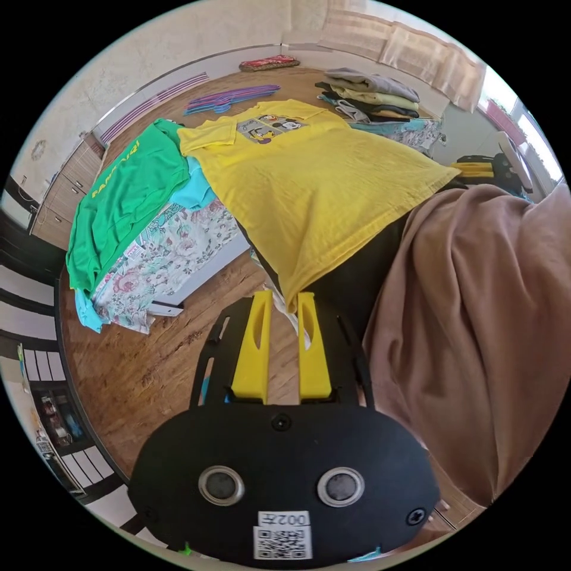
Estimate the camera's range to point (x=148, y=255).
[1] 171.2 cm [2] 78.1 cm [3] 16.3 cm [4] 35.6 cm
[4] 35.6 cm
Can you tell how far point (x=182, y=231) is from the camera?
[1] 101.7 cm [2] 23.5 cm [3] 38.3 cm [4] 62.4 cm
[3] 38.3 cm
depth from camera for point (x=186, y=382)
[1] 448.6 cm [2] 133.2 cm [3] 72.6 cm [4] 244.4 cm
[3] 72.6 cm
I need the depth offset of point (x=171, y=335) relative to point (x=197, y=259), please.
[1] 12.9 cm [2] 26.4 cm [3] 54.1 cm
[2] 26.4 cm
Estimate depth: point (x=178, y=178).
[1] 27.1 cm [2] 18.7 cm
[1] 27.1 cm
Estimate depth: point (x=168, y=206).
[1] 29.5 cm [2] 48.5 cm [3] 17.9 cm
[1] 29.5 cm
